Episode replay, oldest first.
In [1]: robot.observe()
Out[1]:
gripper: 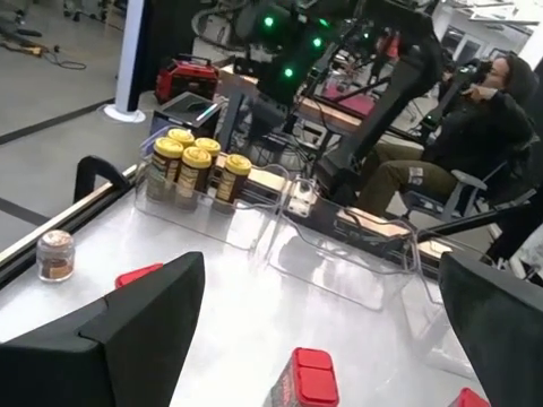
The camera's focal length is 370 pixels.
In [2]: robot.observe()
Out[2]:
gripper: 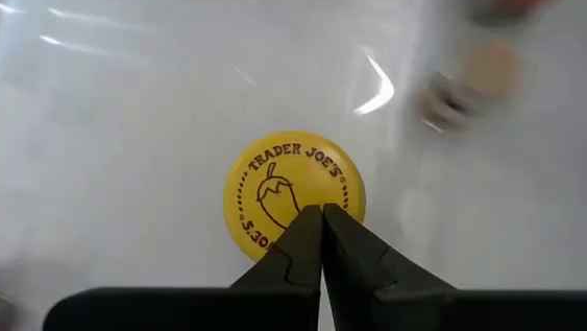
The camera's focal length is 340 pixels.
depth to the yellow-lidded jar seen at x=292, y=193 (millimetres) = 112
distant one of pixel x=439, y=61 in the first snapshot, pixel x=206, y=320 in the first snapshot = pixel x=439, y=61 in the first snapshot
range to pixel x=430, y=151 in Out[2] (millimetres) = 214
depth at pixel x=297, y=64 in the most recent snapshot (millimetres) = 226
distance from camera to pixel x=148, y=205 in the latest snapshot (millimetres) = 225
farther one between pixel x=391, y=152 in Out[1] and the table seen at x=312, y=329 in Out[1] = pixel x=391, y=152 in Out[1]
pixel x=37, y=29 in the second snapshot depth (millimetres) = 243
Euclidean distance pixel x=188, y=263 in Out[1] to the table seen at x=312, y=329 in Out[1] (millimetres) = 493
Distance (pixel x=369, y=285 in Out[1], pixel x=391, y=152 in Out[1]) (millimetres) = 1262
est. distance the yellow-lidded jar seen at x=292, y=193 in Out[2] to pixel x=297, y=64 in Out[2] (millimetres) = 137
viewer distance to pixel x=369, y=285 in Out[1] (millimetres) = 674
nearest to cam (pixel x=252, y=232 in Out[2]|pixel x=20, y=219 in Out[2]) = pixel x=252, y=232 in Out[2]
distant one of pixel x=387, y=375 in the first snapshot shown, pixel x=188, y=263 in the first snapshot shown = pixel x=387, y=375 in the first snapshot shown
